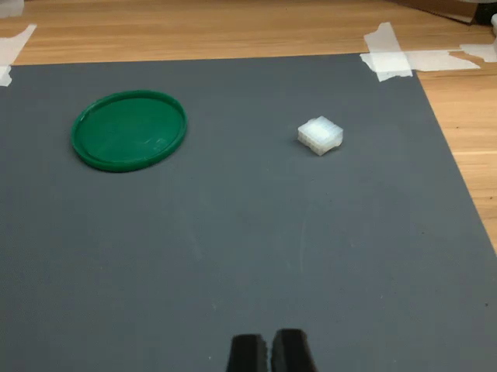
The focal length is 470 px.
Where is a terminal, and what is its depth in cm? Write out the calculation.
Location: (321, 135)
Opposite edges: (305, 123), (336, 146)
Span in pixels = sqrt((336 - 305)^2 + (146 - 123)^2) = 39 px
True span ≈ 3.0 cm
Distance from the camera = focal length * true span / span in pixels = 470 * 3.0 / 39 = 36.2 cm
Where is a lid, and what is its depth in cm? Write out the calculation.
Location: (130, 129)
Opposite edges: (70, 141), (187, 121)
Span in pixels = sqrt((187 - 70)^2 + (141 - 121)^2) = 119 px
True span ≈ 8.8 cm
Distance from the camera = focal length * true span / span in pixels = 470 * 8.8 / 119 = 34.8 cm
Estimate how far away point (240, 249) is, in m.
0.29
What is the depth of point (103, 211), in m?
0.32
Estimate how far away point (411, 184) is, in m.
0.33
